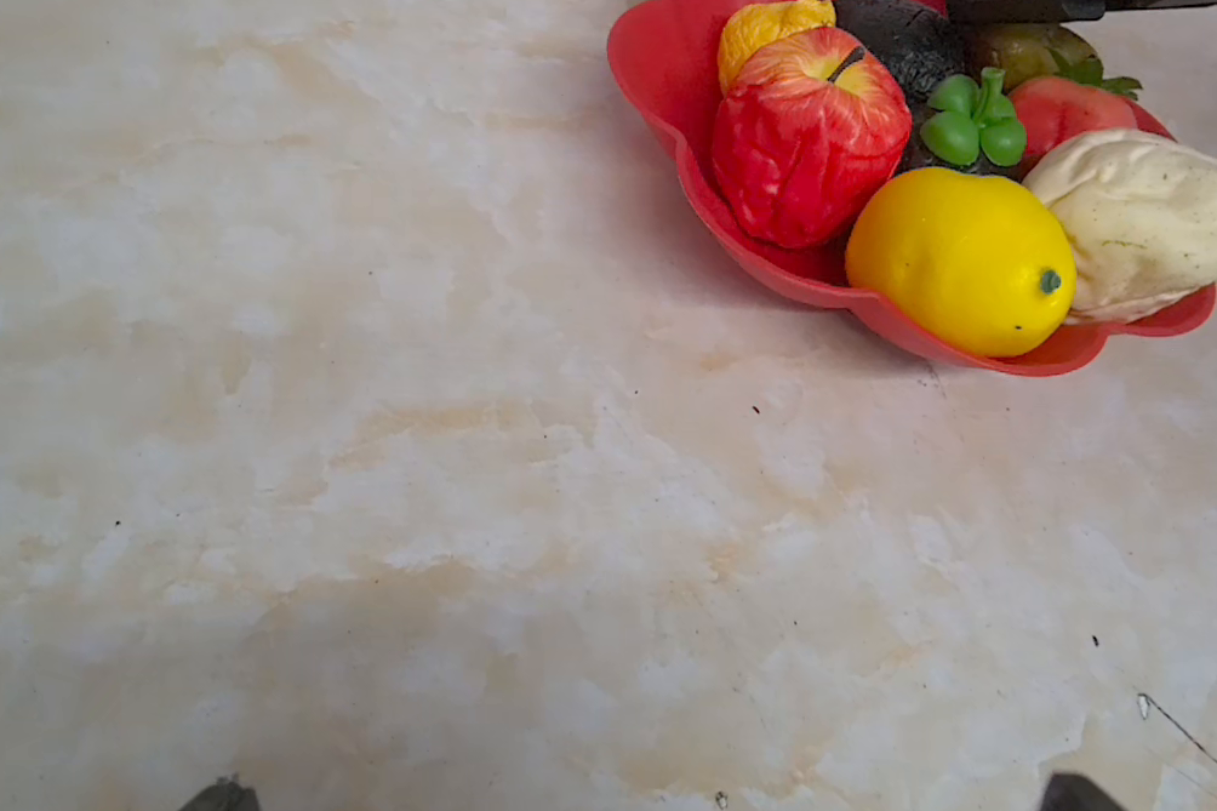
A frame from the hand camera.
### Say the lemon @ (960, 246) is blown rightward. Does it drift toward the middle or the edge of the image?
The edge.

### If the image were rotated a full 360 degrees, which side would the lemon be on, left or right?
Right.

